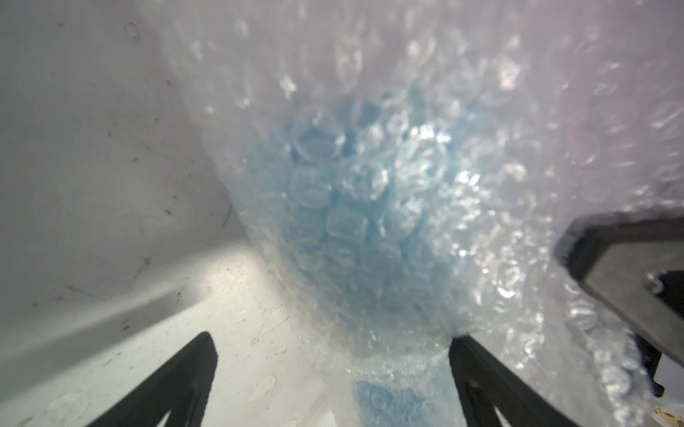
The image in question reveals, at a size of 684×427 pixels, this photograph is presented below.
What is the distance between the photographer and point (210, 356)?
0.09 meters

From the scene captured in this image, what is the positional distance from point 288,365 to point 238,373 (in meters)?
0.03

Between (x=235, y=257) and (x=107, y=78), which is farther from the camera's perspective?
(x=235, y=257)

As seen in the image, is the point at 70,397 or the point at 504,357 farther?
the point at 504,357

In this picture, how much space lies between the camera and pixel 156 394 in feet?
0.21

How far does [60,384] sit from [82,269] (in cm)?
4.3

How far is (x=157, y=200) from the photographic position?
9.3 cm

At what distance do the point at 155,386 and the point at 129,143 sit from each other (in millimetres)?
74

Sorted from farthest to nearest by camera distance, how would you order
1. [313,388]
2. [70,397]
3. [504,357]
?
[313,388] > [504,357] > [70,397]

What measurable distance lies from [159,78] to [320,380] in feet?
0.62

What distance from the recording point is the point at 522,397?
63mm

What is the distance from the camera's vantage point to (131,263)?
93mm

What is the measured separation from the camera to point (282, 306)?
0.14 metres

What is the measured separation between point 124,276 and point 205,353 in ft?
0.14

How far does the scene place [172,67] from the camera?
8.6 centimetres

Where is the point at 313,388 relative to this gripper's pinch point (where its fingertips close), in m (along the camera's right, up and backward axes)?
(-0.017, -0.068, -0.075)

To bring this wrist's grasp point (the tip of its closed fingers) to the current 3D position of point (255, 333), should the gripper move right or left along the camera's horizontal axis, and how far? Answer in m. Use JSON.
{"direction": "left", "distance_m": 0.045}

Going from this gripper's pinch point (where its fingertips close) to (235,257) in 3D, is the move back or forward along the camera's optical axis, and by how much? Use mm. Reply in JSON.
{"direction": "forward", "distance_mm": 21}

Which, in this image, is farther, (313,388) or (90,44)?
(313,388)

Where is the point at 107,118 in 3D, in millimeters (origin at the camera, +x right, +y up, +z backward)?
(-76, 29, -79)

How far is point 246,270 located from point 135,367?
5.6cm

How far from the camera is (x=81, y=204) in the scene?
0.08 metres

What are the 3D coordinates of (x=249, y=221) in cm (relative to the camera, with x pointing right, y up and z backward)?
(-4.2, -0.5, -11.4)

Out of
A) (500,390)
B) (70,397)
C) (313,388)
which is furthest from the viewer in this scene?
(313,388)

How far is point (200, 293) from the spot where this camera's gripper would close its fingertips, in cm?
6.7

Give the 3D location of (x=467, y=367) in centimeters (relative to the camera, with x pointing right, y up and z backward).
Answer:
(4.6, -5.1, -8.4)

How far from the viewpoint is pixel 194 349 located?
0.08 meters
